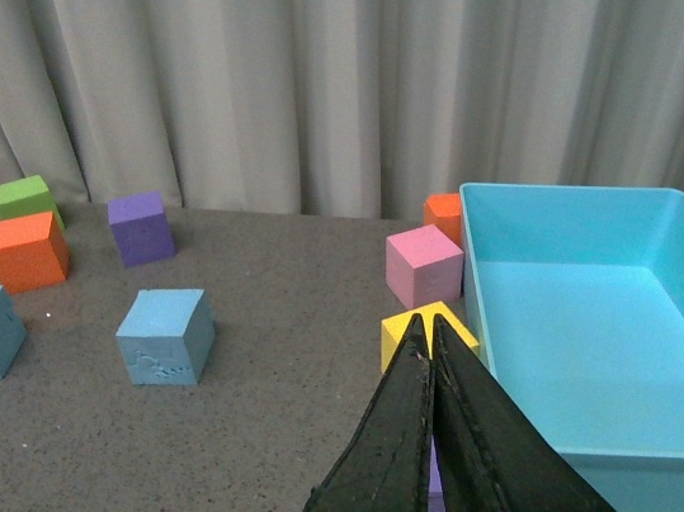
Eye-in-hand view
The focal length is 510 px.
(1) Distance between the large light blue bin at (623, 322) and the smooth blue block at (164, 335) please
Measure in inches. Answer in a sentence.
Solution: Going straight from the large light blue bin at (623, 322) to the smooth blue block at (164, 335) covers 17.1 in.
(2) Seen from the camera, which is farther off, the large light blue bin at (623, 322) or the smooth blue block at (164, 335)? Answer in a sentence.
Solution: For the large light blue bin at (623, 322) versus the smooth blue block at (164, 335), the deeper object is the large light blue bin.
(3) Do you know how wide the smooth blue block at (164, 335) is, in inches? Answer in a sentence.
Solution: In reality, the smooth blue block at (164, 335) is 3.4 in wide.
